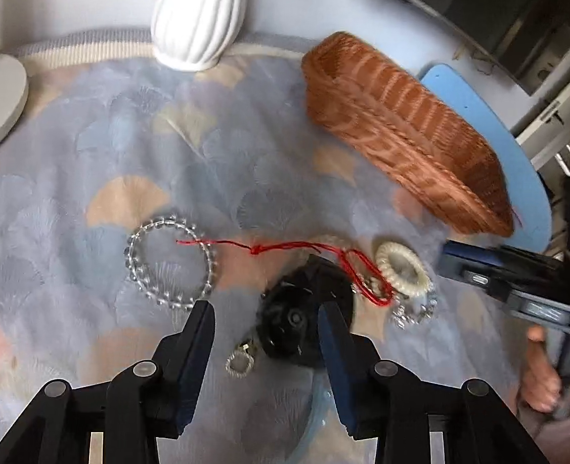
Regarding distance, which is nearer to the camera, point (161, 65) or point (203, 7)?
point (203, 7)

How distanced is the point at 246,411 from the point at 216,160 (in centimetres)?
18.4

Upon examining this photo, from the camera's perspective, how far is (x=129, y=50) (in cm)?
25.9

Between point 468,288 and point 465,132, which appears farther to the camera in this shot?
point 465,132

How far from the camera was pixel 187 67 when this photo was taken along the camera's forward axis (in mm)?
276

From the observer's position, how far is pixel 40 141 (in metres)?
0.179

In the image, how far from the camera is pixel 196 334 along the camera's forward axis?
9.0 centimetres

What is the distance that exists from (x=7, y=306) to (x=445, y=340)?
1.106 feet

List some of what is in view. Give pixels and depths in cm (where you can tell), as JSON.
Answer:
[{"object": "red cord", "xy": [256, 249]}, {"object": "clear bead bracelet", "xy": [172, 264]}, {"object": "small silver charm", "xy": [241, 360], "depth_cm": 17.5}, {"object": "black bracelet", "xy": [301, 317]}, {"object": "cloth", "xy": [83, 165], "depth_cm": 18.8}]

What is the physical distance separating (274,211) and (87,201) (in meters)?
0.139

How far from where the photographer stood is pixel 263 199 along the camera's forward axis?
0.241 m

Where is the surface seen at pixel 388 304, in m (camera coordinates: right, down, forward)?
(0.080, 0.056, 0.229)

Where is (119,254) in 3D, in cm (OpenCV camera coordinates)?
(-10.2, 1.4, 17.4)

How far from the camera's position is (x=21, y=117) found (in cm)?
17.8

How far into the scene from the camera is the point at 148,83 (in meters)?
0.251

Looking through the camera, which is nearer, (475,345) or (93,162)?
(93,162)

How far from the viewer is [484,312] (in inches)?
11.45

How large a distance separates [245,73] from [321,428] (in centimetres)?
34.1
